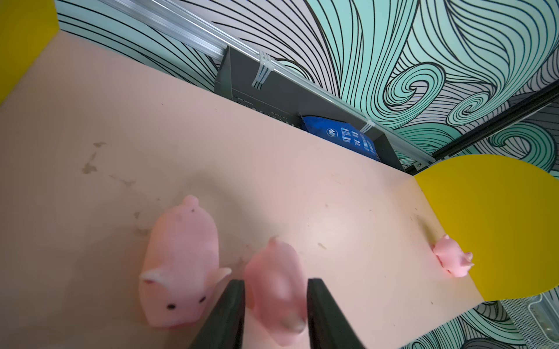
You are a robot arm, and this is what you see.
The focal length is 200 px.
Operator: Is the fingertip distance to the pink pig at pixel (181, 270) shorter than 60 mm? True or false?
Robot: true
